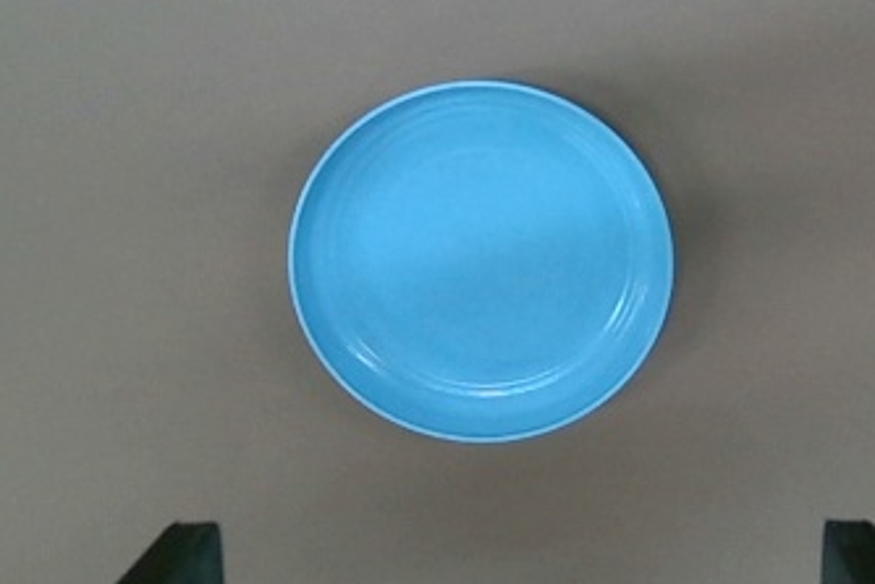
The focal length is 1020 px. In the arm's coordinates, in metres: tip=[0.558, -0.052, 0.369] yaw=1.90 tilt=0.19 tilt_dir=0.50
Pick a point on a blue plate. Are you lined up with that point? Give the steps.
Blue plate: pixel (480, 234)
Where the gripper would land: (544, 92)
Error right in the image ≈ -0.036 m
Error up in the image ≈ -0.078 m
Image right, in the arm's axes = (cos(yaw), sin(yaw)) = (cos(1.90), sin(1.90)) = (-0.323, 0.946)
Image up, in the arm's axes = (-sin(yaw), cos(yaw)) = (-0.946, -0.323)
Move = error right × image right + error up × image up = -0.036 × (-0.323, 0.946) + (-0.078) × (-0.946, -0.323) = (0.085, -0.009) m
Target = tip + move = (0.558, -0.052) + (0.085, -0.009) = (0.643, -0.061) m
Length of the move = √(0.085² + (-0.009)²) = 0.085 m
Lined up (within 0.02 m)? 0.085 ≥ 0.02, so no
